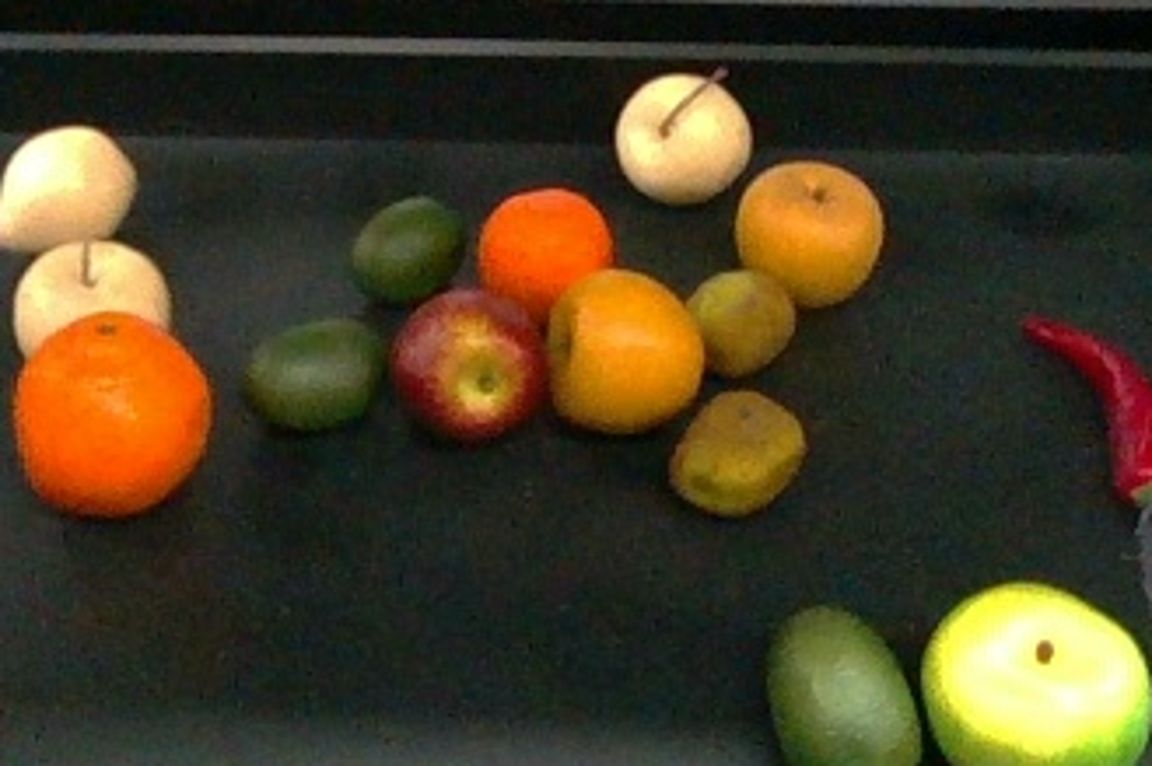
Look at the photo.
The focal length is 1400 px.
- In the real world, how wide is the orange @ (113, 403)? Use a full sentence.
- A gripper closing on the orange @ (113, 403) needs an opening of about 3.7in.
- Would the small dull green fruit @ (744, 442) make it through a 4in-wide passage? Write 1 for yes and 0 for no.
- 1
